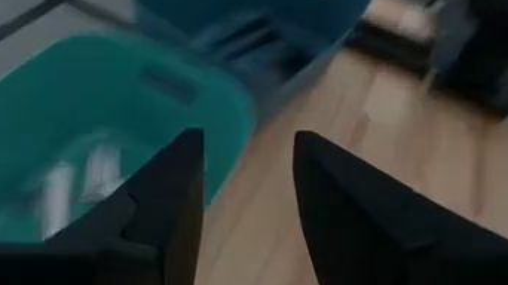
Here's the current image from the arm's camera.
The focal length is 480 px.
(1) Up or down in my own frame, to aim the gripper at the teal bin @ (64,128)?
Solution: Down.
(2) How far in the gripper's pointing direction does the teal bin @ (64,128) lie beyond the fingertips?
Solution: 12.4 inches.
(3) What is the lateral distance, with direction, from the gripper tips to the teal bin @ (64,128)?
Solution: 6.0 inches left.
